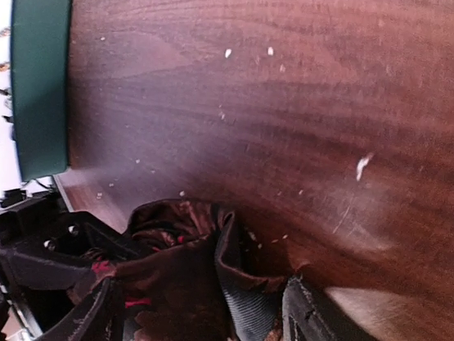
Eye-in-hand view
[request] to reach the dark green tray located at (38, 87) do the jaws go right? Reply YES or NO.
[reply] NO
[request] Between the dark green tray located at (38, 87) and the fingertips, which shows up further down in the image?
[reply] The fingertips.
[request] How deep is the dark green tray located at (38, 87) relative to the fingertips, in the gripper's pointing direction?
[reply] Approximately 10in.
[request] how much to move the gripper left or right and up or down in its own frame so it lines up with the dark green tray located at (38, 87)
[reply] Left 9in, then up 1in.
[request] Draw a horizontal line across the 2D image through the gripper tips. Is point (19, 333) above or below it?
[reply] Below.
